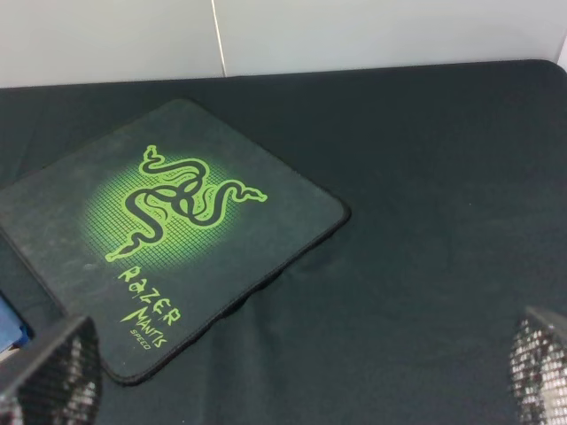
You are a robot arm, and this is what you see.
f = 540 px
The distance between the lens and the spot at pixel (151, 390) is 39.0 cm.
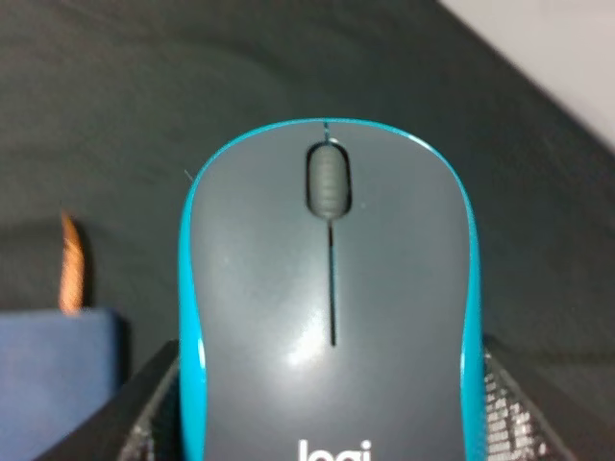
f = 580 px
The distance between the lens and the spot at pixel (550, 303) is 26.9 cm.
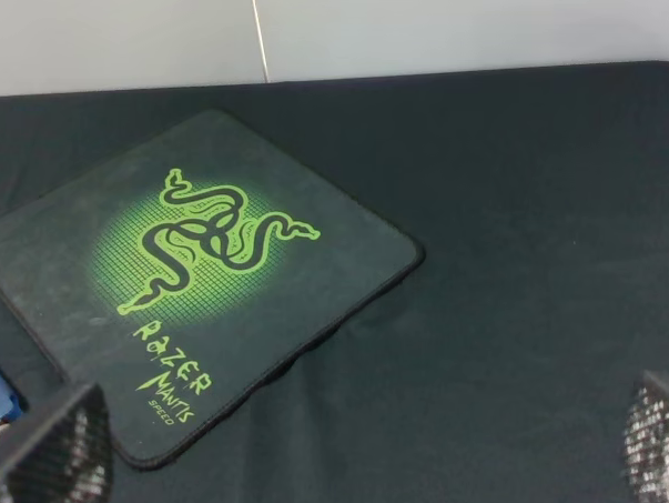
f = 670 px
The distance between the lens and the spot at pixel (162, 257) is 50.6 cm.
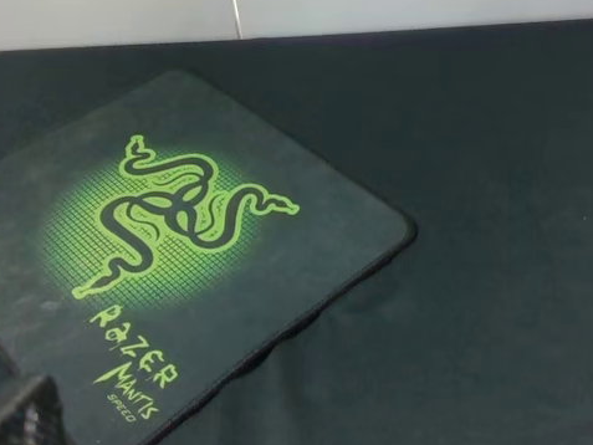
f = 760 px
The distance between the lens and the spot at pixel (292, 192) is 52.3 cm.
